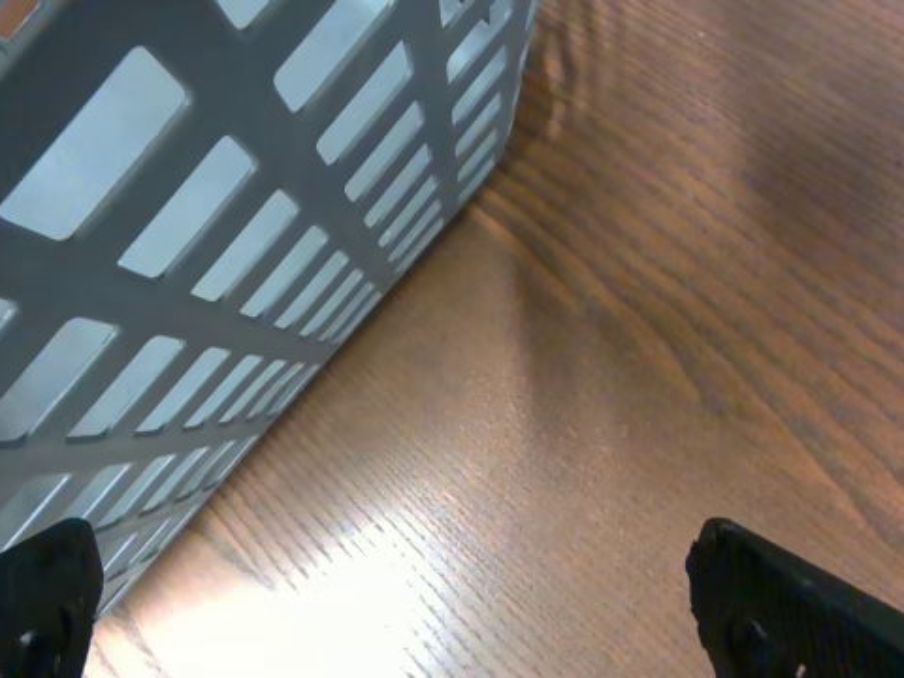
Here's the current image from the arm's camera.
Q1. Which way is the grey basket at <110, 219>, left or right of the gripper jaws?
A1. left

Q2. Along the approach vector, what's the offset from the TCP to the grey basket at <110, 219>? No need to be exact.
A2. 1 centimetre

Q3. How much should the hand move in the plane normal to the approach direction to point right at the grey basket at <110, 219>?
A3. 36 mm left and 51 mm up

